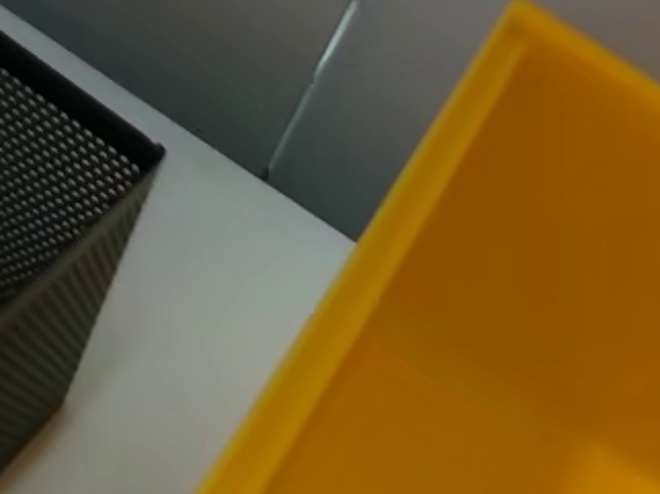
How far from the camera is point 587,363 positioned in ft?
1.249

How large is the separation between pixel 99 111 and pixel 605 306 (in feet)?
0.550

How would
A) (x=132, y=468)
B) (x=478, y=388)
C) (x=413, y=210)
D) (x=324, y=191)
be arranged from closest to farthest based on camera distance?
1. (x=413, y=210)
2. (x=132, y=468)
3. (x=478, y=388)
4. (x=324, y=191)

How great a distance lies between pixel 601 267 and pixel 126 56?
20.0 cm

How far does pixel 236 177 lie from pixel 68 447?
0.390ft

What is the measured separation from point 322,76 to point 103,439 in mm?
161

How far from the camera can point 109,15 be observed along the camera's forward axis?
0.451 m

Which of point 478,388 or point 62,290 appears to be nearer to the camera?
point 62,290

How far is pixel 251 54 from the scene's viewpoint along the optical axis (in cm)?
43.9

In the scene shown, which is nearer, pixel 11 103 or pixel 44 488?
pixel 11 103

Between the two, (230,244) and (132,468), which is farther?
(230,244)

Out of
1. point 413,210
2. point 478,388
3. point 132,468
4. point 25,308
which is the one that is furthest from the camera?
point 478,388

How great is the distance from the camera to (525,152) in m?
0.341

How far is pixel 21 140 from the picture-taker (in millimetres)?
284

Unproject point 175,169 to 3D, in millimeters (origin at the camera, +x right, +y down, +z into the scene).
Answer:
(-50, -25, 403)

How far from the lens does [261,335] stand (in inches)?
14.82

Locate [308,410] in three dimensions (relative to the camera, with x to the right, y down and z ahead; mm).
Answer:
(-4, 33, 251)

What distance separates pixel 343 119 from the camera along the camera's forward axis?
44.4cm

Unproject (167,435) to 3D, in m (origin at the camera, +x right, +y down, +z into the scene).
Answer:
(-0.046, 0.053, 0.343)

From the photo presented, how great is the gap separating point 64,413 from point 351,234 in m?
0.170

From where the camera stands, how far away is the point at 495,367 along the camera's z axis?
1.278 feet

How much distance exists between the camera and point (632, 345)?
37.1cm

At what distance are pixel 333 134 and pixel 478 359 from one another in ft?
0.350
